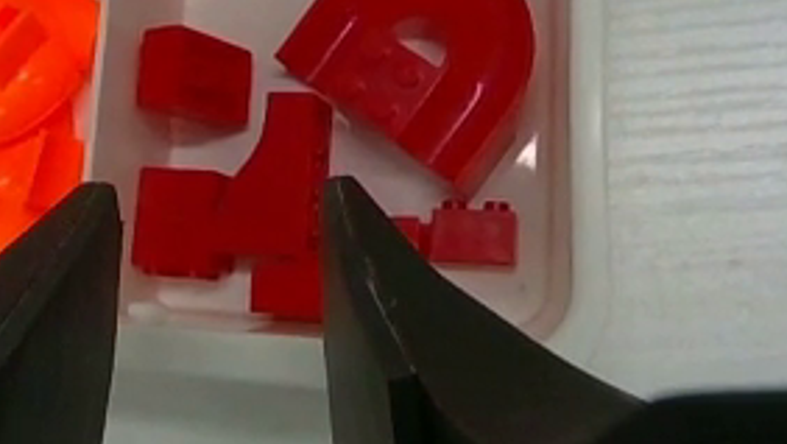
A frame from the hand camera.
For a two-finger grasp, how wide is the red lego seen at (191, 74)? A rough figure will do.
17mm

Estimate the camera's range to the red lego seen at (191, 74).
[a] 890mm [b] 109mm [c] 219mm [d] 442mm
c

